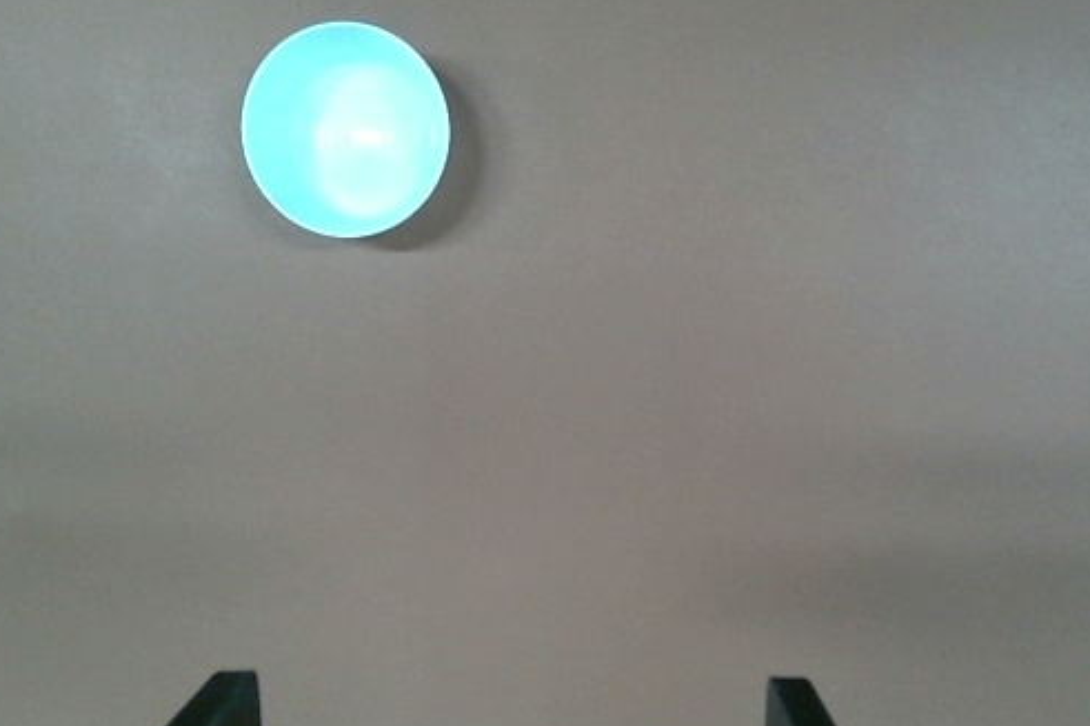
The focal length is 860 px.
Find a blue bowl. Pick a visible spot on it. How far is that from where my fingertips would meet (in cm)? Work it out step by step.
Where the fingertips would meet: pixel (521, 695), depth ≈ 16.4 cm
Blue bowl: pixel (342, 107), depth ≈ 52.1 cm
Ahead = object depth - fingertip depth = 52.1 - 16.4 = 35.7 cm
Right of the fingertips ≈ -13.2 cm
Down from the fingertips ≈ -22.7 cm
Total distance = √(ahead² + right² + down²) = √(35.7² + (-13.2)² + (-22.7)²) = 44.3 cm
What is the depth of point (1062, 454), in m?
0.542
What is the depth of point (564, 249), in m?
0.534
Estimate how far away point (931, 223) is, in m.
0.525
